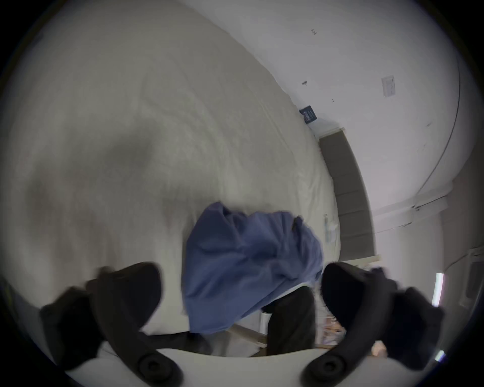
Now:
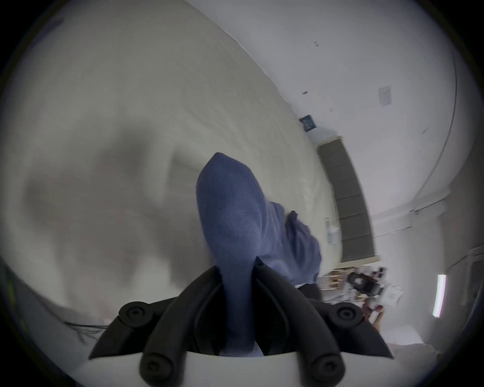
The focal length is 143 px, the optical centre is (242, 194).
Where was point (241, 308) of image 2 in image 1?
moved
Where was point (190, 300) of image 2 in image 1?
on the gripper
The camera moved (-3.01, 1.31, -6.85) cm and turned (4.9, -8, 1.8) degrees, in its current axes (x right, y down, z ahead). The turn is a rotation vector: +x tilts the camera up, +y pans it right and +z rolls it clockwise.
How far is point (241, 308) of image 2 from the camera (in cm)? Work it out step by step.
In image 1: it moved, so can't triangulate
Estimated depth ~ 7.3 cm
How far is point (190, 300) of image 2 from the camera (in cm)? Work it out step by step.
In image 1: it moves with the camera, so can't triangulate
Estimated depth ~ 5.3 cm
